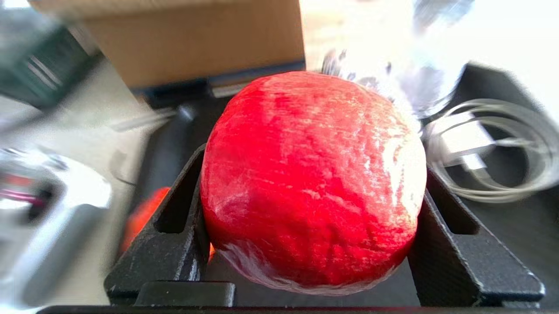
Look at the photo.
- How far apart, point to point, are the spot at (107,158) and the spot at (89,189)?
[A] 5.3 cm [B] 33.4 cm [C] 9.8 cm [D] 18.1 cm
- C
- Tell me which of the spot at (71,90) and the spot at (89,189) is more distant from the lens.
[A] the spot at (89,189) [B] the spot at (71,90)
- B
- I need to know: is the spot at (121,111) over 30 cm from the camera?
[A] No [B] Yes
- B
